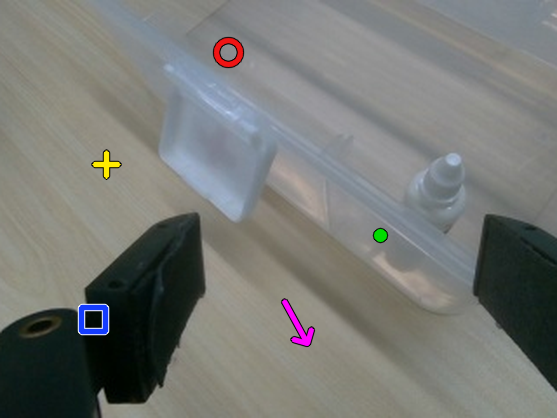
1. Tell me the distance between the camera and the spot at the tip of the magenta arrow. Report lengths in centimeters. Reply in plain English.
Roughly 21.8 centimetres from the viewpoint.
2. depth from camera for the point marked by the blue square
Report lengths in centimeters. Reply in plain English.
The point marked by the blue square sits about 6.8 centimetres away.
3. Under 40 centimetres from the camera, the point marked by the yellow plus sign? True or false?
true
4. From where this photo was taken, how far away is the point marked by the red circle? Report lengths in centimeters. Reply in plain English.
31.6 centimetres or so.
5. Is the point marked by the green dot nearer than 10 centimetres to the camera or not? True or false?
false
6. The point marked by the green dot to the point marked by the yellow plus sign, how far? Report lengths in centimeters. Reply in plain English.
About 20.4 centimetres apart.
